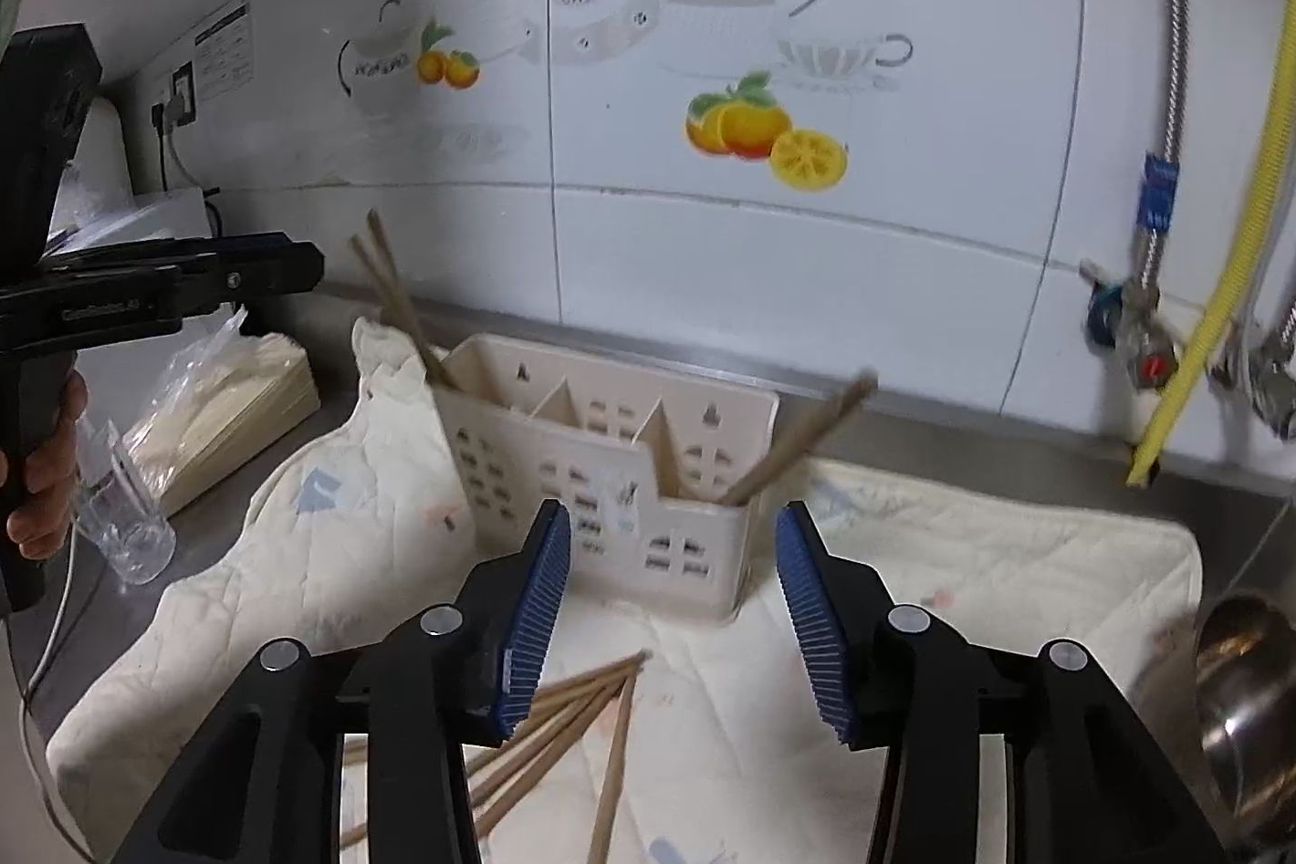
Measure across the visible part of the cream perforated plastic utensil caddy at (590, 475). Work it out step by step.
Actual size ≈ 12.7 cm
Opposite edges: (572, 565), (614, 362)
Size in the image = √((614 − 572)² + (565 − 362)²) = 207 px
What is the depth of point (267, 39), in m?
0.40
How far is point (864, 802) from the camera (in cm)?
22.0
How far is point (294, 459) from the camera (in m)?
0.41
